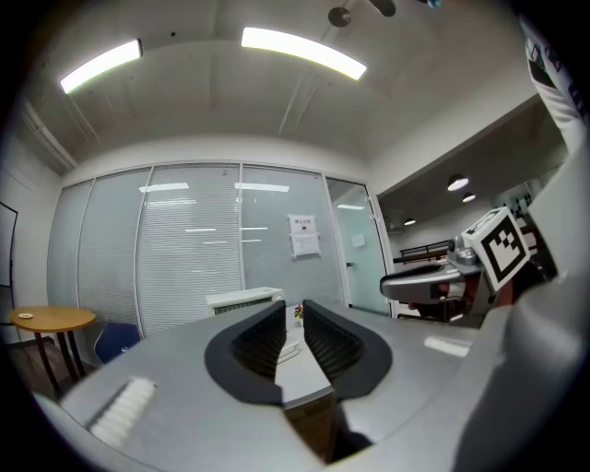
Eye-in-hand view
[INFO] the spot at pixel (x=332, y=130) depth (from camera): 223 centimeters
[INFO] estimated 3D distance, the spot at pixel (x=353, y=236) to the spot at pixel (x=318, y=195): 118 centimeters
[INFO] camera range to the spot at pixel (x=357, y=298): 236 centimeters
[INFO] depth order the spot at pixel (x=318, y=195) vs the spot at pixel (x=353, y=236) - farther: the spot at pixel (x=353, y=236)
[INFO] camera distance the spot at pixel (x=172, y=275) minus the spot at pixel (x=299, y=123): -103 centimeters
